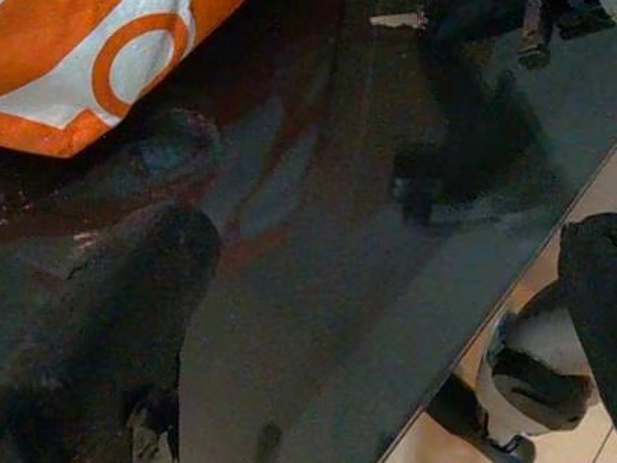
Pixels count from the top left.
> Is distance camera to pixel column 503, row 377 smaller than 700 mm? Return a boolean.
True
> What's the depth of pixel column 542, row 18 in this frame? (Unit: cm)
Measured from the camera, pixel column 542, row 18 is 23.5 cm away.
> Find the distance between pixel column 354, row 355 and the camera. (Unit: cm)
The camera is separated from pixel column 354, row 355 by 26.3 cm.
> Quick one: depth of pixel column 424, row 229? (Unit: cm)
Seen from the camera, pixel column 424, row 229 lies at a depth of 28.9 cm.
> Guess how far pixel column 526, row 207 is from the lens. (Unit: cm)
The distance between the lens and pixel column 526, row 207 is 29.8 cm.
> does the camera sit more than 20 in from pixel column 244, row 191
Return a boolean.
False
